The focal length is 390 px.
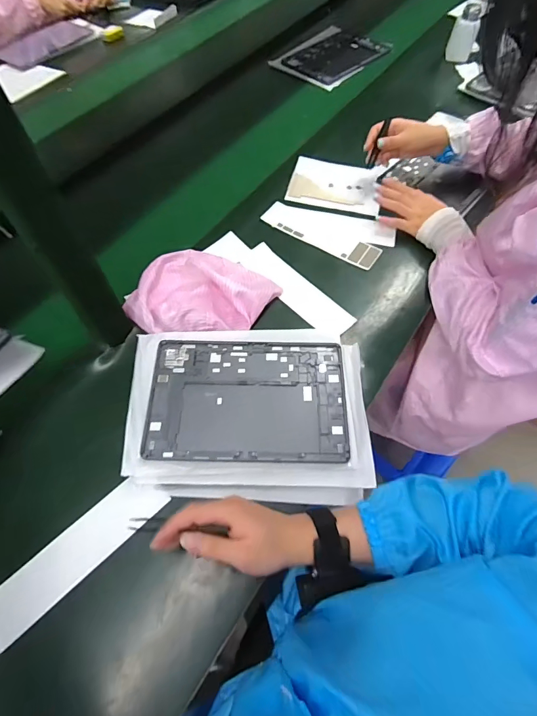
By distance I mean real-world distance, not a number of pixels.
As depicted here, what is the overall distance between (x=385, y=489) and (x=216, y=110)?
3.090 feet

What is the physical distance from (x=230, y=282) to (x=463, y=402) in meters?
0.43

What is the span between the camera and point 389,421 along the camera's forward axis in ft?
2.53

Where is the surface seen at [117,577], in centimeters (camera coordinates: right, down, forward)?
(-17.2, 24.9, 44.6)

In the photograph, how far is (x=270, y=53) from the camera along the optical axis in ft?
3.59

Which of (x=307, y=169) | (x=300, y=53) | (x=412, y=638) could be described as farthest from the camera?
(x=300, y=53)

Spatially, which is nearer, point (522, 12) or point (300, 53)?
point (522, 12)

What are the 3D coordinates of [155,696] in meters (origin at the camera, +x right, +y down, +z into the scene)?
(-0.117, 0.349, 0.405)

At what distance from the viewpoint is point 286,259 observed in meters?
0.67

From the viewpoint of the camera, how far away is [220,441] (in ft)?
1.62

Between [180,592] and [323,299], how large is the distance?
17.52 inches

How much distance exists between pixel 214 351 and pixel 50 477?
27.6cm

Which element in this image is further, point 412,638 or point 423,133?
point 423,133

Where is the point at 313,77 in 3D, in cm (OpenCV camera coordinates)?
(11.3, -70.7, 98.8)

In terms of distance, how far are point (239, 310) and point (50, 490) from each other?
354mm

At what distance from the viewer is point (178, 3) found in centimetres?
118.3

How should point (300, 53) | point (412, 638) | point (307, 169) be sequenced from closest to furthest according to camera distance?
point (412, 638) → point (307, 169) → point (300, 53)

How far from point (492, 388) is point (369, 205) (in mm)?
397

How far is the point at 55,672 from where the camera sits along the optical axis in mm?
409

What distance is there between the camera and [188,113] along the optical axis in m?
0.94

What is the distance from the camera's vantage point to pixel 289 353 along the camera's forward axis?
0.55 meters

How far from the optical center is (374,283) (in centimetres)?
63.9

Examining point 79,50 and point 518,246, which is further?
point 79,50
